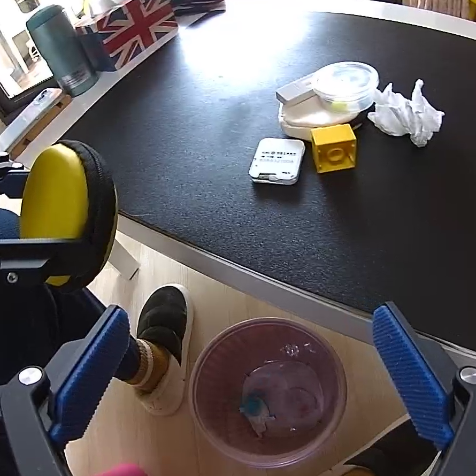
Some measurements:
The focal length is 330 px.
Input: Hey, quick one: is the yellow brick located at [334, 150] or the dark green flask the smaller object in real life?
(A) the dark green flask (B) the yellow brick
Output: (B) the yellow brick
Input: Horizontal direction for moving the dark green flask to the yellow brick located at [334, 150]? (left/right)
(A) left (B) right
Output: (B) right
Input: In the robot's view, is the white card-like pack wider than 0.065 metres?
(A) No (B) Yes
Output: (A) No
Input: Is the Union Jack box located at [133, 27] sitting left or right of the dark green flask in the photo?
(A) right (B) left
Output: (A) right
